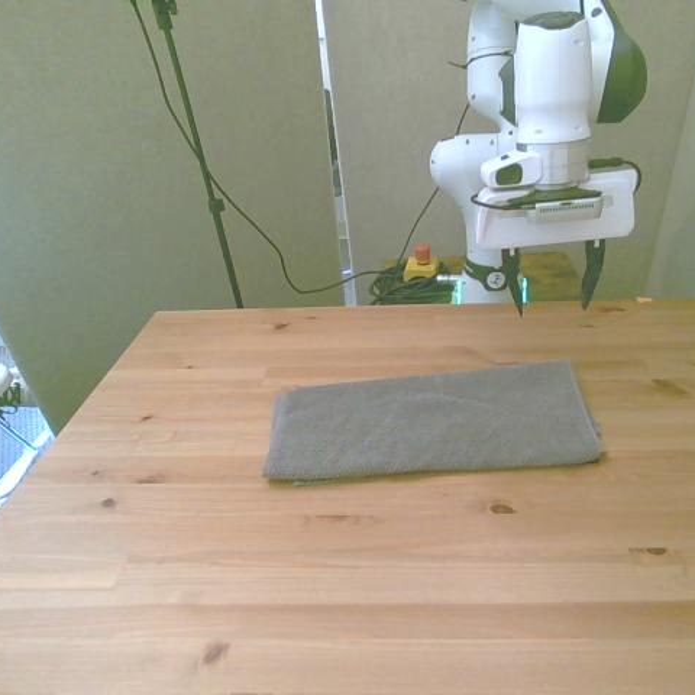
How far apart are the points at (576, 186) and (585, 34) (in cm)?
16.2
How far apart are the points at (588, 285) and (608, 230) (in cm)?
7.7
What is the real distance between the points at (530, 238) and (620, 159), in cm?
13.8
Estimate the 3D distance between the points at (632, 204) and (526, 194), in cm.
13.4
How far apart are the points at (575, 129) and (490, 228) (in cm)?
14.7
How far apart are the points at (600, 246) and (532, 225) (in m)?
0.096
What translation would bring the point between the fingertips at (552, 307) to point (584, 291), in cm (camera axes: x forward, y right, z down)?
-2.2, 3.7, -2.0
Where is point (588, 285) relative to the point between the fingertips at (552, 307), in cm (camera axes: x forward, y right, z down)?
-2.6, 4.1, -2.7
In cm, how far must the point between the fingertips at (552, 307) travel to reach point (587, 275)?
6.3
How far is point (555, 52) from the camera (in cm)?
59.9
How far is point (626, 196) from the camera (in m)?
0.687
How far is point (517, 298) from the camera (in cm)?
75.6
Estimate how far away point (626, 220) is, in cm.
70.1
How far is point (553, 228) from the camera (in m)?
0.705
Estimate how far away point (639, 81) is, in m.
0.687
